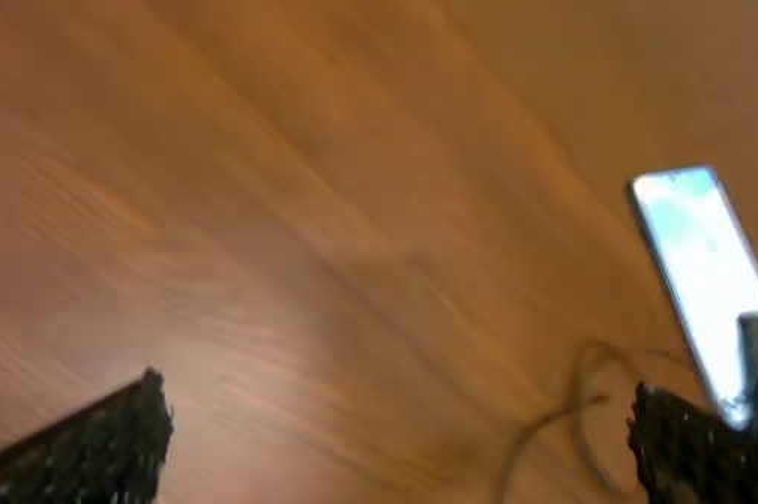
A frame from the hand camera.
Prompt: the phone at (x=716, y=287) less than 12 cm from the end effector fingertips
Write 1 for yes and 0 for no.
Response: 0

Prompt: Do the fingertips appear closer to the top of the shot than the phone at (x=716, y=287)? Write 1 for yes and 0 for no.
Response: 0

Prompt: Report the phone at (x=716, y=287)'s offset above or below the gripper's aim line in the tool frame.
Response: down by 9.6 cm

